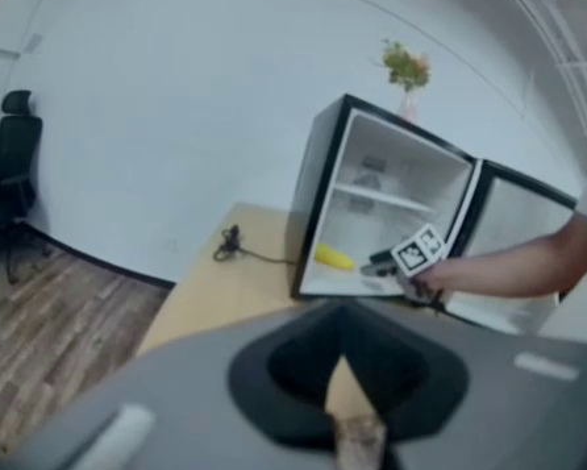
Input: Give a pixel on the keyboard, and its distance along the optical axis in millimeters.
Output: I'd need a view that shows the keyboard, and this one doesn't.
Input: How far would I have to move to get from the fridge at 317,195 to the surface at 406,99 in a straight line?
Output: roughly 414 mm
